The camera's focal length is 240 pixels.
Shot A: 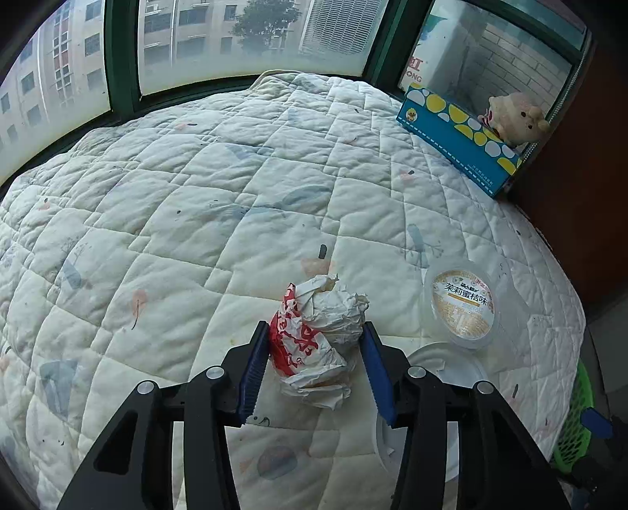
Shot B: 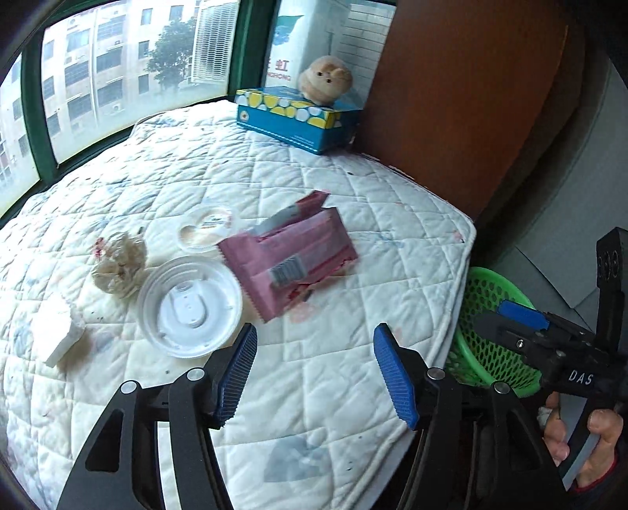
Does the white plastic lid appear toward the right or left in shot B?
left

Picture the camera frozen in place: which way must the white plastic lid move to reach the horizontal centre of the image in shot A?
left

